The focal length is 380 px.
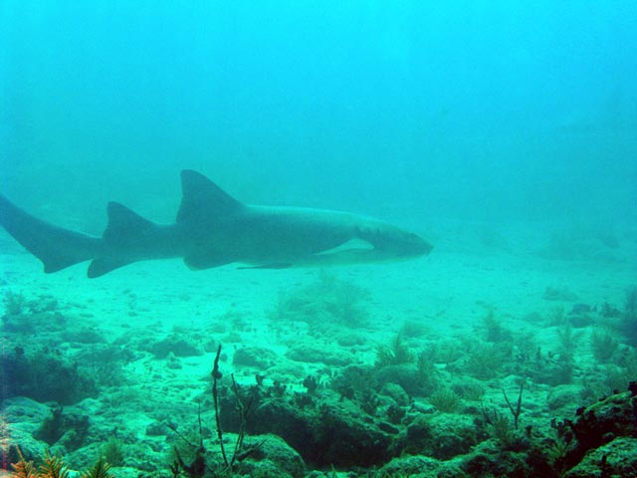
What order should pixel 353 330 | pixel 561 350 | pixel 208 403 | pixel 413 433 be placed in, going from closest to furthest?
pixel 413 433
pixel 208 403
pixel 561 350
pixel 353 330

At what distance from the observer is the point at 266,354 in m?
7.80

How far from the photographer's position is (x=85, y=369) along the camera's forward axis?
643 cm

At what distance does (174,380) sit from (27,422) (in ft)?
7.69

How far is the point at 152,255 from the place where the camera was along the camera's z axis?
5961 millimetres

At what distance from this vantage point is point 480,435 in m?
3.13

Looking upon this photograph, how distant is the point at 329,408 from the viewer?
3.54 meters

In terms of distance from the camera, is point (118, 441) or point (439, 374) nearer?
point (118, 441)

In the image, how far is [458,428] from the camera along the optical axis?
3.15m

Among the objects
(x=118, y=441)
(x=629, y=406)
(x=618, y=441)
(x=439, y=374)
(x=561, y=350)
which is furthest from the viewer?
(x=561, y=350)

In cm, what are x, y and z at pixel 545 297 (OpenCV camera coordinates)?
(892, 228, 1489)

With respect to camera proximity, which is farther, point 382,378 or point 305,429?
point 382,378

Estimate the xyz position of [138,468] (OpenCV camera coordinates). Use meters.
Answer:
(-1.58, 2.02, 3.35)

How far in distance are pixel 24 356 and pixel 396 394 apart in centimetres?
545

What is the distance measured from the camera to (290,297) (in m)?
13.6

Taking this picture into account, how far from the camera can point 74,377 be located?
580 cm

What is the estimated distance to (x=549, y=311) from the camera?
12531 mm

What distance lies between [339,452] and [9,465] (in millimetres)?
2730

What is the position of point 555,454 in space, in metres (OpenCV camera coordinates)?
(1.38, 1.25, 2.21)

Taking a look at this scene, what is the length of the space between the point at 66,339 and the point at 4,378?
3762 millimetres

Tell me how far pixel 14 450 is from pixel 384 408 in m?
3.71

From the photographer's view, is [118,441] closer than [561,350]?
Yes

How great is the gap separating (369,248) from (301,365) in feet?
9.33
